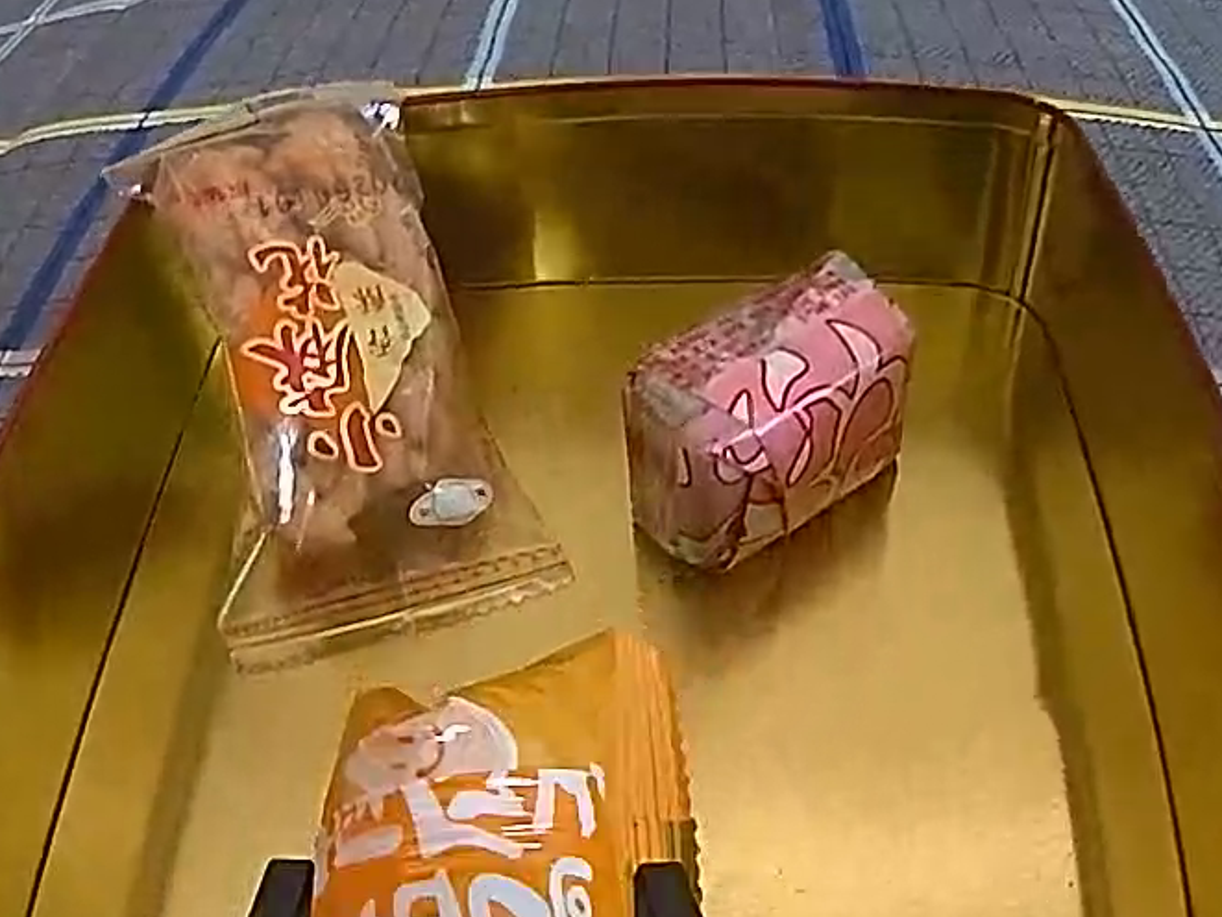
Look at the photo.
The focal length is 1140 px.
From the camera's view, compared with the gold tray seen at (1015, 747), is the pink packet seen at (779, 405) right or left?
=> left
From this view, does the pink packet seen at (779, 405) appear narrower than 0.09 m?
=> yes
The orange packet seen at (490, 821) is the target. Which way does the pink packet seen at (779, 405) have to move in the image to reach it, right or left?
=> left
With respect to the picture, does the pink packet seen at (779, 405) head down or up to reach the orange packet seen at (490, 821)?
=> down
